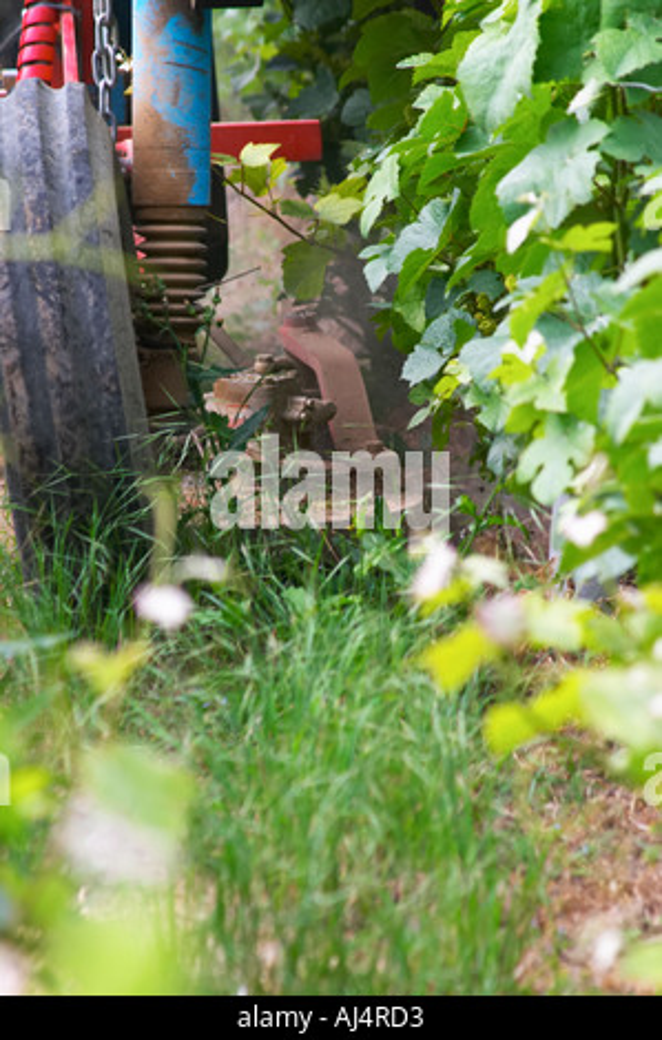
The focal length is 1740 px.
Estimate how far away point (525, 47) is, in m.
2.110
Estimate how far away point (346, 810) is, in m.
1.873
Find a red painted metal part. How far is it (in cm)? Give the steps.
Pixel: (260, 133)
Edges: (118, 133), (319, 140)
Span in pixels = √((319 - 118)² + (140 - 133)²) = 201 px
Real span ≈ 38.0 cm
Distance = focal length · real span / span in pixels = 1740 · 38.0 / 201 = 329.0 cm
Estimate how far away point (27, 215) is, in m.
2.317
